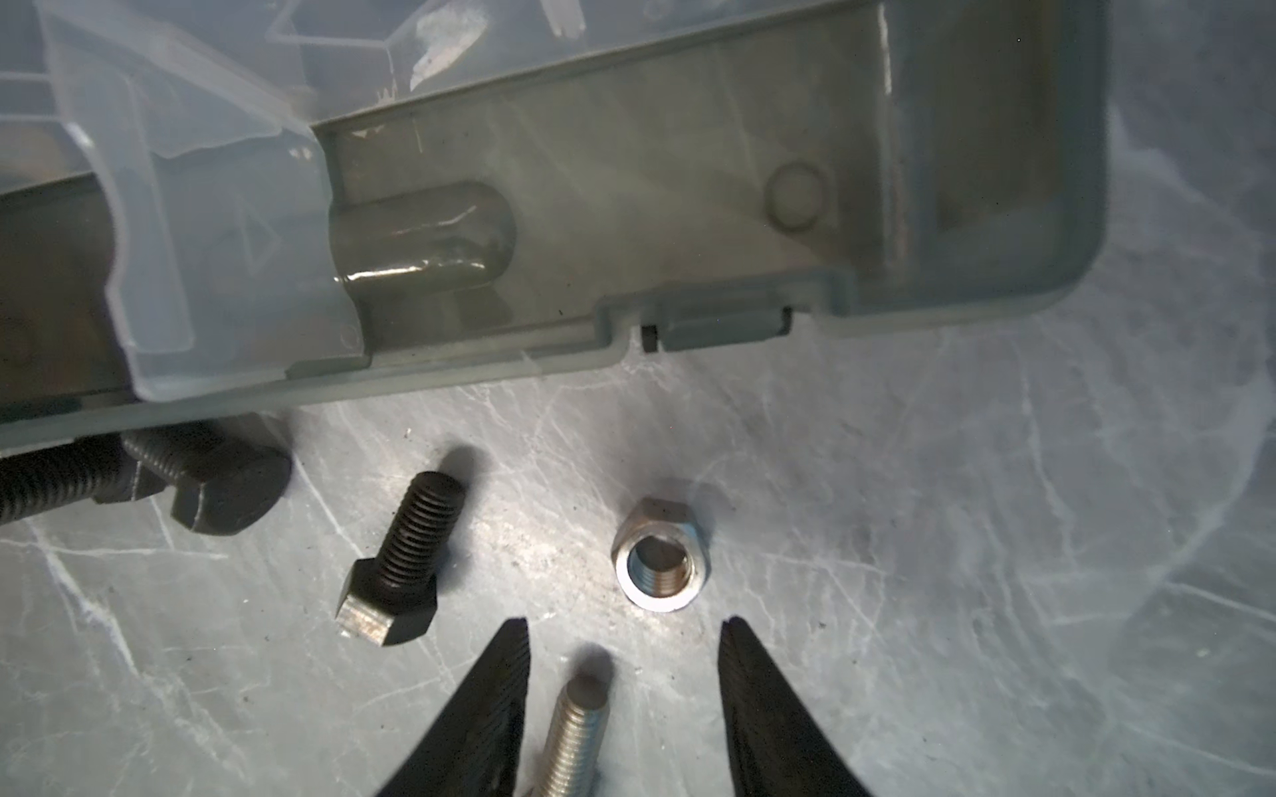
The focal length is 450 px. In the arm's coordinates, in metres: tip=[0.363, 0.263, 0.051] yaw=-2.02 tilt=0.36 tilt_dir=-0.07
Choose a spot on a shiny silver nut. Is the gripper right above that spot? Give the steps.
Shiny silver nut: at (658, 549)
Spot straight below the gripper: (631, 578)
Error right in the picture ≈ 0.006 m
Error up in the picture ≈ 0.003 m
Picture right, in the arm's axes = (cos(yaw), sin(yaw)) = (cos(-2.02), sin(-2.02)) = (-0.434, -0.901)
Picture up, in the arm's axes = (-sin(yaw), cos(yaw)) = (0.901, -0.434)
Move = error right × picture right + error up × picture up = 0.006 × (-0.434, -0.901) + 0.003 × (0.901, -0.434) = (0.000, -0.007) m
Target = tip + move = (0.363, 0.263) + (0.000, -0.007) = (0.363, 0.256) m
Distance to move = √(0.000² + (-0.007)²) = 0.007 m
Lined up (within 0.02 m)? 0.007 < 0.02, so yes
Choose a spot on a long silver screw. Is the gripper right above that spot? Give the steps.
Long silver screw: at (578, 726)
Spot straight below the gripper: (631, 578)
Error right in the picture ≈ -0.015 m
Error up in the picture ≈ -0.042 m
Picture right, in the arm's axes = (cos(yaw), sin(yaw)) = (cos(-2.02), sin(-2.02)) = (-0.434, -0.901)
Picture up, in the arm's axes = (-sin(yaw), cos(yaw)) = (0.901, -0.434)
Move = error right × picture right + error up × picture up = -0.015 × (-0.434, -0.901) + (-0.042) × (0.901, -0.434) = (-0.031, 0.032) m
Target = tip + move = (0.363, 0.263) + (-0.031, 0.032) = (0.332, 0.295) m
Distance to move = √((-0.031)² + 0.032²) = 0.045 m
Lined up (within 0.02 m)? 0.045 ≥ 0.02, so no
